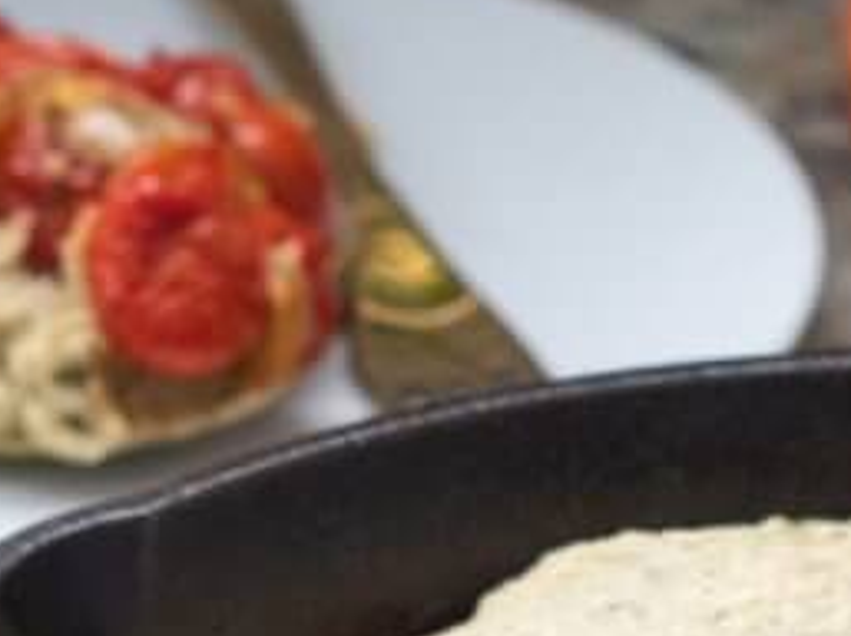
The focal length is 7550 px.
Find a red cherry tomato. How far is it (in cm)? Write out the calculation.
Pixel: (180, 263)
Edge pixels: (173, 144), (183, 372)
Span in pixels = √((183 − 173)² + (372 − 144)²) = 228 px
Real span ≈ 3.7 cm
Depth = focal length × real span / span in pixels = 7550 × 3.7 / 228 = 122.5 cm
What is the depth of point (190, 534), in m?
1.112
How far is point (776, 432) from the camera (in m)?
1.149
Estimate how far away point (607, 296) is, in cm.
127.0
